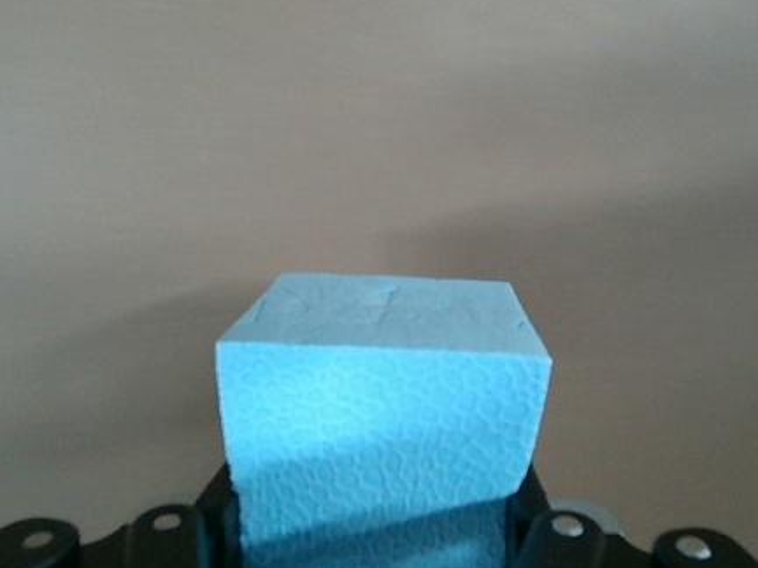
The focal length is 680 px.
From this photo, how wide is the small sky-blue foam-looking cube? ~2 inches.
